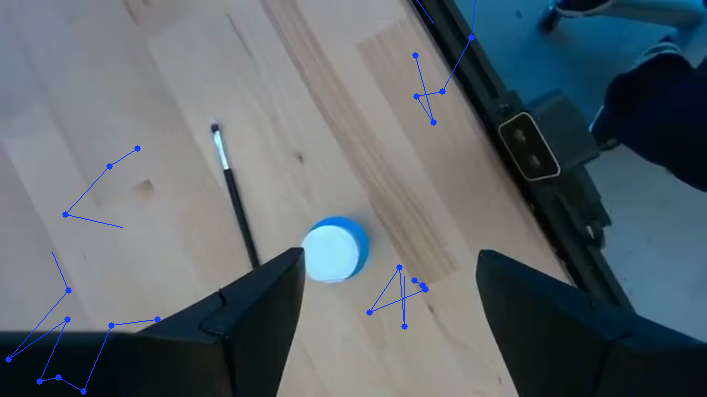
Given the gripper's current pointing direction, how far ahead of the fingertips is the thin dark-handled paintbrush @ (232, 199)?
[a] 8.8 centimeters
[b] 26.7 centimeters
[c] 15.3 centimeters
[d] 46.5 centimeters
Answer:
[c] 15.3 centimeters
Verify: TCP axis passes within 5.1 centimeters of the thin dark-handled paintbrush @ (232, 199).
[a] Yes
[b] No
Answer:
[b] No
